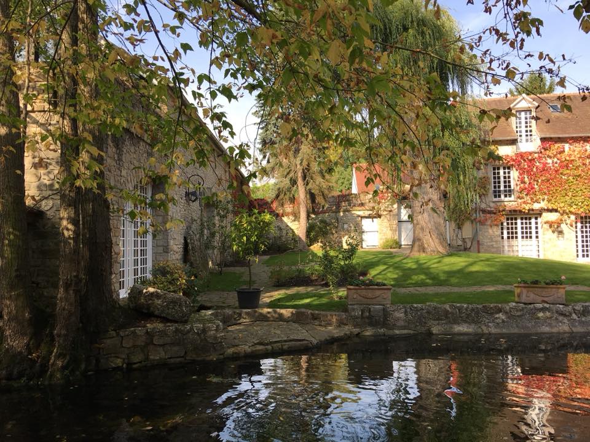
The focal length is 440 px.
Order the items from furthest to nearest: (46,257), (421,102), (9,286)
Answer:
1. (46,257)
2. (9,286)
3. (421,102)

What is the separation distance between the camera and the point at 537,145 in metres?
21.7

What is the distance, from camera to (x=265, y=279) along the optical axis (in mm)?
14383

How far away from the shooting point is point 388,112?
138 inches

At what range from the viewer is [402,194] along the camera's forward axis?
14.9ft

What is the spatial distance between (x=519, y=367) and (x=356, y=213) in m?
20.0

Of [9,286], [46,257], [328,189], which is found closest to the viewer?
[9,286]

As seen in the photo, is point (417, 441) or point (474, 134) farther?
point (474, 134)

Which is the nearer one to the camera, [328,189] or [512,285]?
[512,285]

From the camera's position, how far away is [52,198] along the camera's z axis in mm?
7113

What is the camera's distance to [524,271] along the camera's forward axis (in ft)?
44.7

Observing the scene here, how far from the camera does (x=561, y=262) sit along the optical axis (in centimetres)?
1689

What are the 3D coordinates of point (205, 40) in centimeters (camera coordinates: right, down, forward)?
(-77, -156, 383)

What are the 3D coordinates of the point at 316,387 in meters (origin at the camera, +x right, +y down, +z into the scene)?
(0.25, 1.95, 5.19)

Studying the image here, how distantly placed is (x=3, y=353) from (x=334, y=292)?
704 cm

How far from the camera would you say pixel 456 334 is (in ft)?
28.7

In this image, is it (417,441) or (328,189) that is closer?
(417,441)

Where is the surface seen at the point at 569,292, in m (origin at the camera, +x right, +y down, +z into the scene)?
(6.55, 1.71, 10.58)

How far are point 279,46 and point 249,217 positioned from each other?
7596 millimetres

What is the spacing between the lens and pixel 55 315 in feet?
20.7

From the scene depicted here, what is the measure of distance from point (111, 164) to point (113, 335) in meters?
3.24

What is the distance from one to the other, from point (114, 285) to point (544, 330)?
8356 mm

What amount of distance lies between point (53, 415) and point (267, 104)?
12.1 ft
